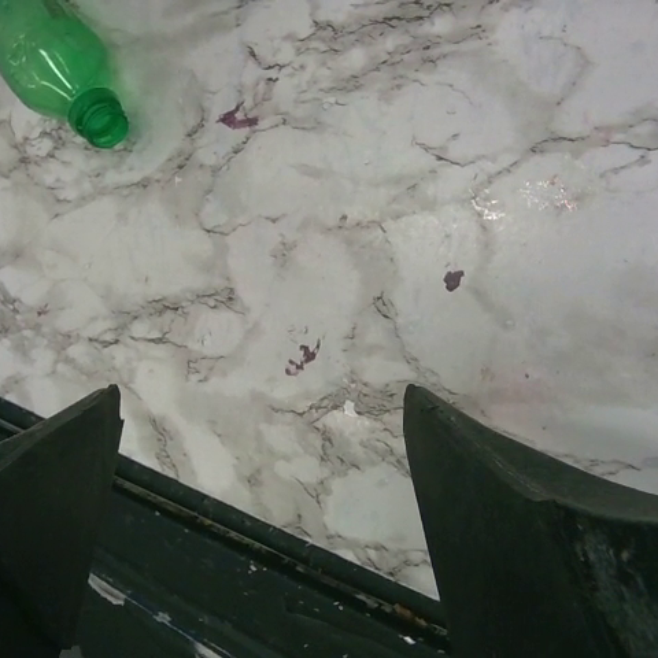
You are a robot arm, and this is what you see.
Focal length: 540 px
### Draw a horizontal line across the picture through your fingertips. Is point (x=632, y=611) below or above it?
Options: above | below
below

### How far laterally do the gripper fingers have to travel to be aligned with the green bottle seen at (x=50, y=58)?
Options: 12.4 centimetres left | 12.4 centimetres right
12.4 centimetres left

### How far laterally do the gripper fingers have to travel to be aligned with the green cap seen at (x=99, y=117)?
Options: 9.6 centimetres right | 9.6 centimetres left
9.6 centimetres left

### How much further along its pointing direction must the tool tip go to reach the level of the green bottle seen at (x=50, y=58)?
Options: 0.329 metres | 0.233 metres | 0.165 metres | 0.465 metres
0.233 metres

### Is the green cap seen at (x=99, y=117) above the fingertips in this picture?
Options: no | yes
yes

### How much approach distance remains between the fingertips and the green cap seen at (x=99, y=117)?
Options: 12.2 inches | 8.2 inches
8.2 inches

